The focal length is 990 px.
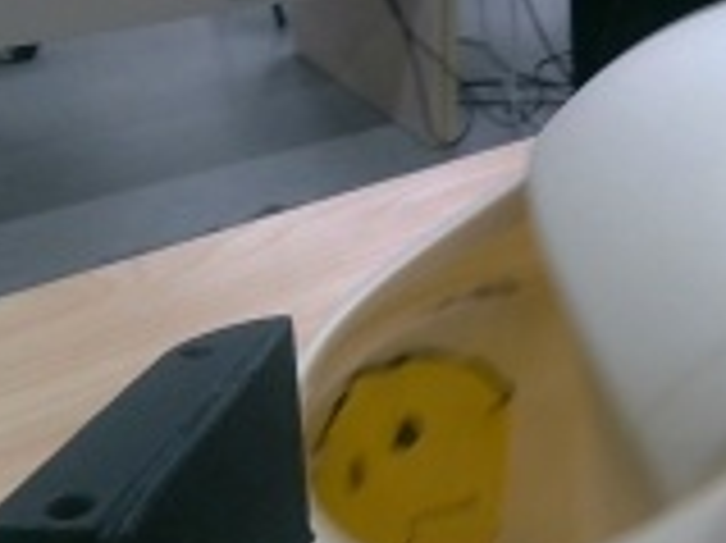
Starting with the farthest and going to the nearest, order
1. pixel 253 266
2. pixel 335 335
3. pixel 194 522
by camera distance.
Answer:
pixel 253 266, pixel 335 335, pixel 194 522

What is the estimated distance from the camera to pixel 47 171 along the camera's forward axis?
1822 mm

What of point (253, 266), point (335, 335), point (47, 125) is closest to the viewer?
point (335, 335)

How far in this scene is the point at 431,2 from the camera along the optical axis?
67.07 inches

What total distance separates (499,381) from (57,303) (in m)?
0.284

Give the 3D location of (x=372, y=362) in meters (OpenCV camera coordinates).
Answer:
(0.003, 0.020, 0.215)

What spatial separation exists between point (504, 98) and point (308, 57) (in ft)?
1.659

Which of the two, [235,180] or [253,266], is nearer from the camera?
[253,266]

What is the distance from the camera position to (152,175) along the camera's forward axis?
1.799 m

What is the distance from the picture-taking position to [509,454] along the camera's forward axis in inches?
8.83

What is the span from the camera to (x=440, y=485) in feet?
0.734

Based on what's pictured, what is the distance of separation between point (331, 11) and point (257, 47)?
29.6 cm

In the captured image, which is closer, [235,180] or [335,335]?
[335,335]

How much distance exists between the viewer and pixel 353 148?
6.146 feet

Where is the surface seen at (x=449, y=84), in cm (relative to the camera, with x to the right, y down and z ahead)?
(16.0, -33.2, 179.0)

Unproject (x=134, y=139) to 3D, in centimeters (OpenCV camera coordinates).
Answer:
(-39.7, -23.6, 192.1)

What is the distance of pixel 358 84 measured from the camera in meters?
2.048

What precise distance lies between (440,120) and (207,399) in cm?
175.4

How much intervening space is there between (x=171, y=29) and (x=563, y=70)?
0.931m

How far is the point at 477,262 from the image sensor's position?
0.709 ft

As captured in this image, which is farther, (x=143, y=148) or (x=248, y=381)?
(x=143, y=148)

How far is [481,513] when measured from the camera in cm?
22.5
